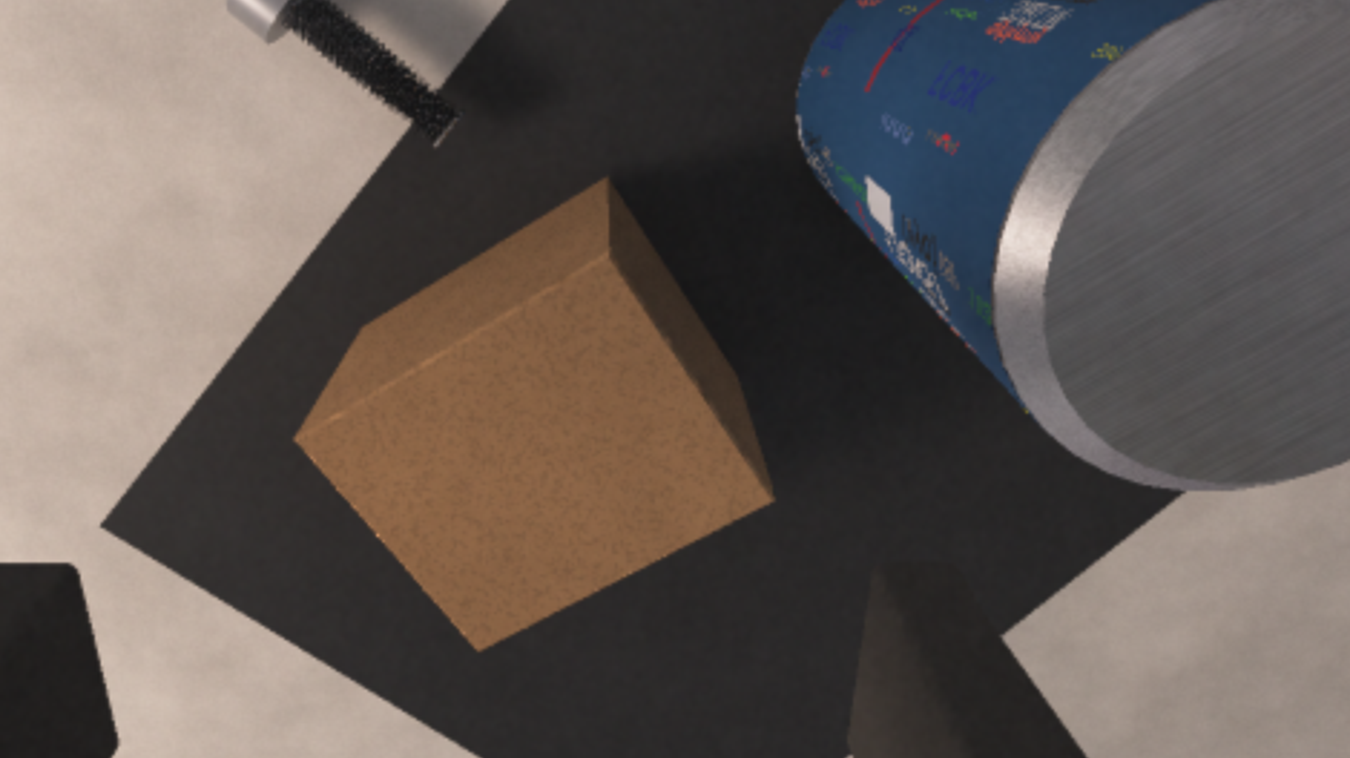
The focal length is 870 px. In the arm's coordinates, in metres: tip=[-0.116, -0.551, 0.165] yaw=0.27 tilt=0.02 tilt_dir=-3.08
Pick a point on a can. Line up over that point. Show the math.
Can: pixel (1184, 196)
Going straight down, the gripper lands at: (538, 318)
Gap right in the picture ≈ 0.078 m
Gap up in the picture ≈ 0.045 m
Picture right, in the arm's axes = (cos(yaw), sin(yaw)) = (cos(0.27), sin(0.27)) = (0.964, 0.267)
Picture up, in the arm's axes = (-sin(yaw), cos(yaw)) = (-0.267, 0.964)
Move = gap right * picture right + gap up * picture up = 0.078 * (0.964, 0.267) + 0.045 * (-0.267, 0.964) = (0.063, 0.064) m
Target = tip + move = (-0.116, -0.551) + (0.063, 0.064) = (-0.053, -0.487) m
Length of the move = sqrt(0.063^2 + 0.064^2) = 0.090 m
Lined up before moving (within 0.02 m)? 0.090 >= 0.02, so no
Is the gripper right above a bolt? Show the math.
Bolt: pixel (297, 4)
Going straight down, the gripper lands at: (538, 318)
Gap right in the picture ≈ -0.055 m
Gap up in the picture ≈ 0.057 m
Picture right, in the arm's axes = (cos(yaw), sin(yaw)) = (cos(0.27), sin(0.27)) = (0.964, 0.267)
Picture up, in the arm's axes = (-sin(yaw), cos(yaw)) = (-0.267, 0.964)
Move = gap right * picture right + gap up * picture up = -0.055 * (0.964, 0.267) + 0.057 * (-0.267, 0.964) = (-0.068, 0.040) m
Target = tip + move = (-0.116, -0.551) + (-0.068, 0.040) = (-0.184, -0.511) m
Length of the move = sqrt((-0.068)^2 + 0.040^2) = 0.079 m
Lined up (within 0.02 m)? 0.079 >= 0.02, so no
